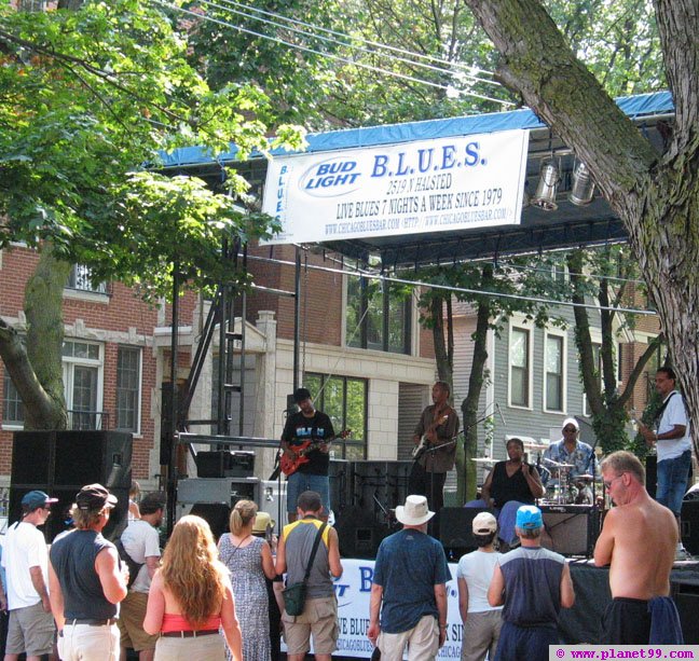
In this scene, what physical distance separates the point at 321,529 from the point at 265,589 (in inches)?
26.2

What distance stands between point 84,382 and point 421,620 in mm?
17159

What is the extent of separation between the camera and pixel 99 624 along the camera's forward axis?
7863mm

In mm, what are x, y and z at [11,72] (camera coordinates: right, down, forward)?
(-3861, -2943, 13812)

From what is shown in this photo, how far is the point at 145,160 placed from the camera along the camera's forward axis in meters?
14.8

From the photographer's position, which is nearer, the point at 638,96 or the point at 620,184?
the point at 620,184

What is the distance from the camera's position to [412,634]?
933 centimetres

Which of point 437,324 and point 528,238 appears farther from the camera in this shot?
point 437,324

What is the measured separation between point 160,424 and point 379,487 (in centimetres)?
1008

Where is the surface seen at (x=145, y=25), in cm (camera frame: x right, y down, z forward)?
(-244, -364, 1445)

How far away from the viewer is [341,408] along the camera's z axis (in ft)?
97.3

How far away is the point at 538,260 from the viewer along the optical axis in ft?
79.5

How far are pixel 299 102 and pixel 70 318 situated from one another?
7620mm

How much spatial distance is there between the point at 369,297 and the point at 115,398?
5.82m

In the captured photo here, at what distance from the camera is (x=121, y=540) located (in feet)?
35.2

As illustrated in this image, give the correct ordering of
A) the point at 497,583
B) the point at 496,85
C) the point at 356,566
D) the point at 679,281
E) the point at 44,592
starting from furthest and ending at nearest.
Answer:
the point at 496,85 → the point at 356,566 → the point at 44,592 → the point at 497,583 → the point at 679,281

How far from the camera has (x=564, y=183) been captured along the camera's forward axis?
15.0 m

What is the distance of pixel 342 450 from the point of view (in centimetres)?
2942

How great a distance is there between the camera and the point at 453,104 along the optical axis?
23.2 metres

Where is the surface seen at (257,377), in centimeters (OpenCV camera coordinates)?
(-209, 108, 2741)

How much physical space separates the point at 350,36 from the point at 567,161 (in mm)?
8594

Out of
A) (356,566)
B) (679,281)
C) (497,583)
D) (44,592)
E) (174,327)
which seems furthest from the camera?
(174,327)

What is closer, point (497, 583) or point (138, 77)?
point (497, 583)
